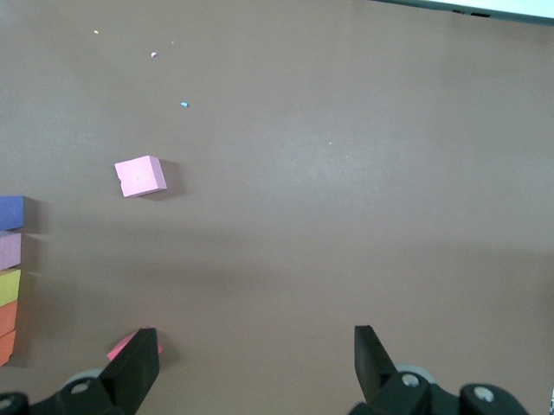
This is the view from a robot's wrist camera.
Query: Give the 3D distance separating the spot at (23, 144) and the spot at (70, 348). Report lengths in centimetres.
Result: 40.5 cm
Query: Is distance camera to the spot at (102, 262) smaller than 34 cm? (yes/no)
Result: no
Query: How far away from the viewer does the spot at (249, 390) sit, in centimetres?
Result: 67.4 cm
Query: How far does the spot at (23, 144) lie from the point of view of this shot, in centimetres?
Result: 62.6 cm
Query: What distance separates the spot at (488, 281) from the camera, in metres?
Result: 0.678 m
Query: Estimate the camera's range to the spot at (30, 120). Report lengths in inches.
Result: 24.6 in
